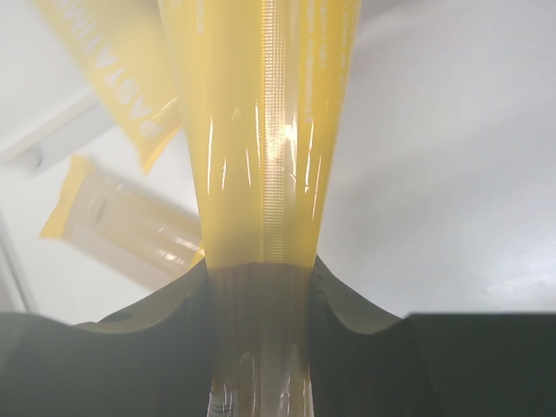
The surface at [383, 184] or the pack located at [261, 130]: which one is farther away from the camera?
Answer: surface at [383, 184]
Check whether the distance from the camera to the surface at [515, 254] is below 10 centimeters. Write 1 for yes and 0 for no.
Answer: 0
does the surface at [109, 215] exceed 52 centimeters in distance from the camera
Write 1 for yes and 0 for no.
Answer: 0
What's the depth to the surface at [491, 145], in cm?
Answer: 29.2
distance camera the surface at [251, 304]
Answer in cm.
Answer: 11.3
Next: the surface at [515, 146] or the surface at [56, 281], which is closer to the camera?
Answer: surface at [515, 146]
